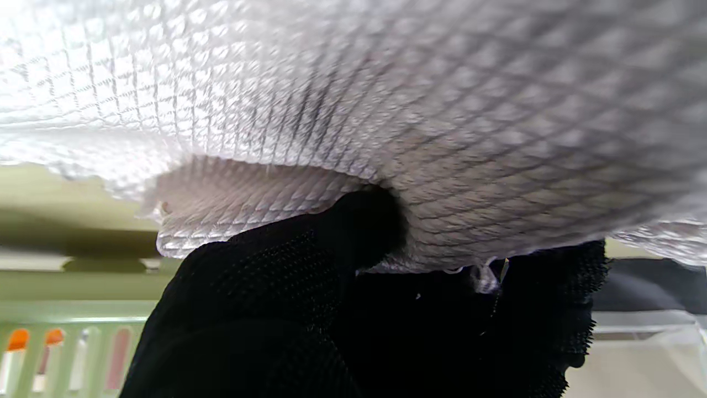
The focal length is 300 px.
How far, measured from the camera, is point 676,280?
565 millimetres

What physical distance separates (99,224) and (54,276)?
0.051 meters

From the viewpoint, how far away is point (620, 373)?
506 millimetres

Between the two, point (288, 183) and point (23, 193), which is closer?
point (288, 183)

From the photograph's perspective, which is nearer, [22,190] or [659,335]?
[22,190]

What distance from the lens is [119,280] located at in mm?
225

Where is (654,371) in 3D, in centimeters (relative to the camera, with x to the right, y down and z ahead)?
(54.2, 29.0, 51.5)

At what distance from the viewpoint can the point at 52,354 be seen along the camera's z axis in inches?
7.83

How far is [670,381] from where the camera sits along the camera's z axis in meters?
0.507

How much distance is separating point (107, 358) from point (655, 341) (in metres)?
0.819

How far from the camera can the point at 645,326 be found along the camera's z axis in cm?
54.7

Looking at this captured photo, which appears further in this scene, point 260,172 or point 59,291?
point 59,291

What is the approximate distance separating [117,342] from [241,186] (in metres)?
0.191

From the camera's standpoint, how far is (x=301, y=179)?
0.107 metres

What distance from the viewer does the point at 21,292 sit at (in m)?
0.198

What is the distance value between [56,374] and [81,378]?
15 mm

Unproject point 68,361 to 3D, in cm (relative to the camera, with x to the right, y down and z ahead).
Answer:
(-18.6, 10.6, 20.0)
